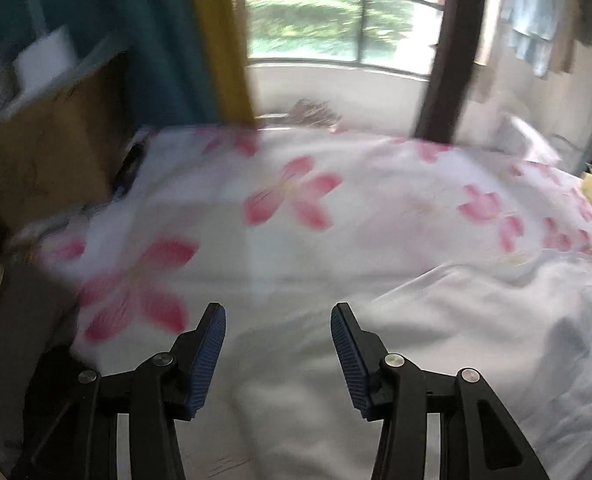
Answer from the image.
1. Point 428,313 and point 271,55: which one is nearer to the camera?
Point 428,313.
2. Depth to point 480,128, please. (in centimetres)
168.6 centimetres.
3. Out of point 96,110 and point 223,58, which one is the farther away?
Point 223,58.
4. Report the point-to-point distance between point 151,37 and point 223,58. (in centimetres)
8.1 centimetres.
